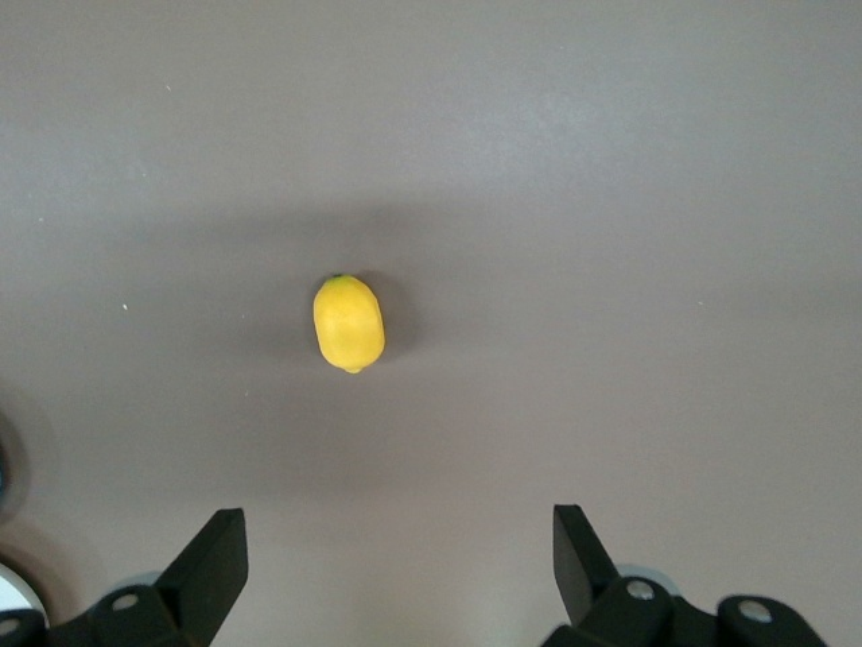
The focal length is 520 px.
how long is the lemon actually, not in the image I'd guess 90 millimetres.
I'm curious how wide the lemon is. Just about 59 millimetres.
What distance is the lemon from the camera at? The depth is 451 millimetres.
